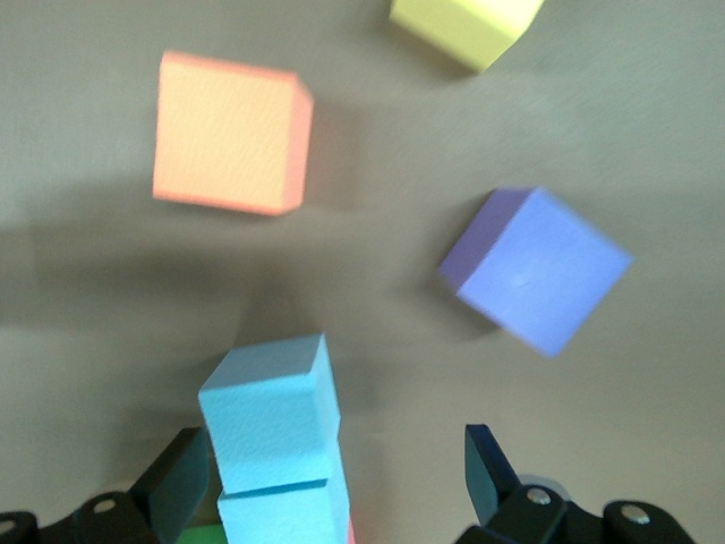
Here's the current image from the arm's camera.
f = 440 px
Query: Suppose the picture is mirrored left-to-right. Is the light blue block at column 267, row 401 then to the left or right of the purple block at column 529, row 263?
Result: Right.
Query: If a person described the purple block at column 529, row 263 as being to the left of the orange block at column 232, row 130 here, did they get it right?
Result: No.
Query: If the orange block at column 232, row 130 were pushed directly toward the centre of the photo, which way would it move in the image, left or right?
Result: Right.
